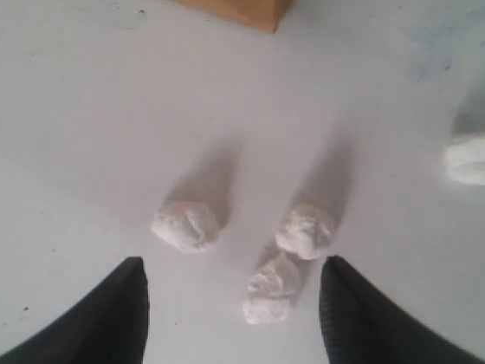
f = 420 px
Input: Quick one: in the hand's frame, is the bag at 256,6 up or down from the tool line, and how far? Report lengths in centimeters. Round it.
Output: up 7 centimeters
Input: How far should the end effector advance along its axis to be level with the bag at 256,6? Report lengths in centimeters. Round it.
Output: 8 centimeters
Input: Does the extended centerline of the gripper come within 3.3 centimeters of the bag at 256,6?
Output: no
